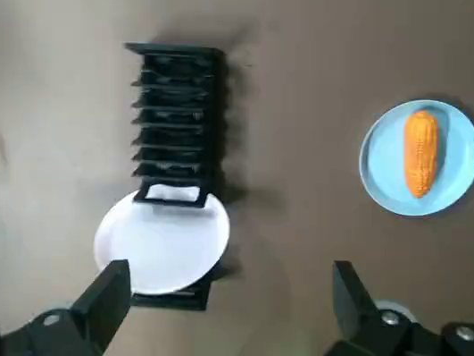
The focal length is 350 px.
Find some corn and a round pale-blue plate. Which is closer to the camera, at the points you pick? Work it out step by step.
Corn: pixel (421, 127), depth: about 49.9 cm
Round pale-blue plate: pixel (381, 170), depth: about 55.4 cm
Compare the depths: 49.9 < 55.4
Answer: corn
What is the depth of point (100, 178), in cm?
57.3
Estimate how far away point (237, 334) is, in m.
0.632
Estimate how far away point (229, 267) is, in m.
0.602
